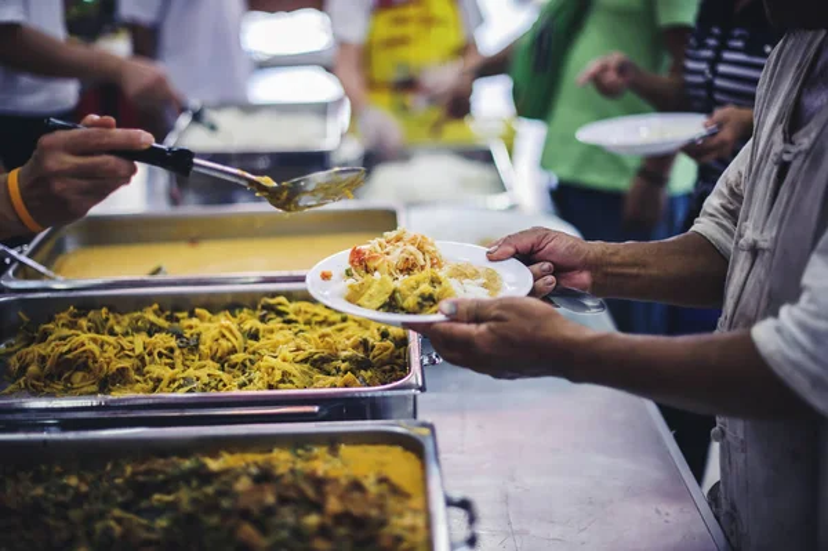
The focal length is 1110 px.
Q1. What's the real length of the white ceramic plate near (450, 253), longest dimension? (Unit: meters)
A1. 0.225 meters.

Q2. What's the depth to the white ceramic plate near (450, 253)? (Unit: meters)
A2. 1.190 meters.

